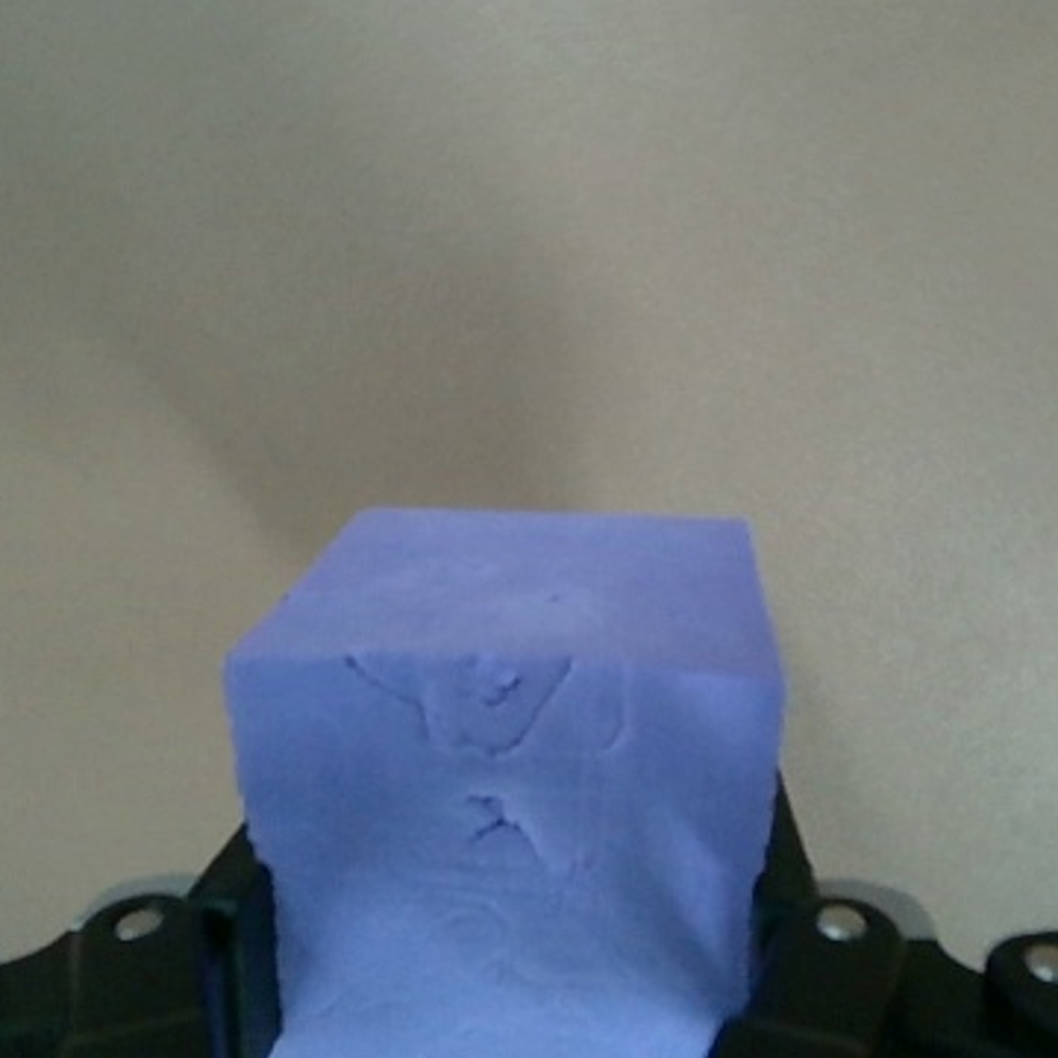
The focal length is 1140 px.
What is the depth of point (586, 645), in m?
0.122
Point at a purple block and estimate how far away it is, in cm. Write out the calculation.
Pixel: (509, 718)
Edge pixels: (248, 817), (768, 817)
Apparent size = 768 - 248 = 520 px
Real size ≈ 5.7 cm
Distance from the camera = focal length × real size / apparent size = 1140 × 5.7 / 520 = 12.5 cm
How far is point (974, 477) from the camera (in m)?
0.249
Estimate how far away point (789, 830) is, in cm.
13.9
